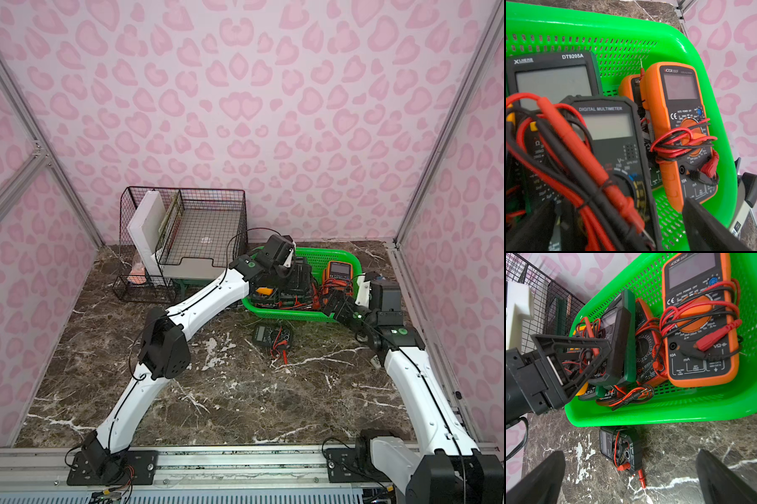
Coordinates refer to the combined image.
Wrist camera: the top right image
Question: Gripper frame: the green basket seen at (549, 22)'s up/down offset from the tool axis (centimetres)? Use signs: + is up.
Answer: 10.5

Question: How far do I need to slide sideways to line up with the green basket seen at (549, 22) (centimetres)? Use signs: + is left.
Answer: 6.2

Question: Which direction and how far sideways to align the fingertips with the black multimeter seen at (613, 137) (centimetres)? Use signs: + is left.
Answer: 0.4

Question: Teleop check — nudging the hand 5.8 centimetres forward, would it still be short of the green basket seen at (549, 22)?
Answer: Yep

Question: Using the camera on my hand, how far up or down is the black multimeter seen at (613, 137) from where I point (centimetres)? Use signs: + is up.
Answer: 3.0

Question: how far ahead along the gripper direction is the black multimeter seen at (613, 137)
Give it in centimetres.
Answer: 2.9

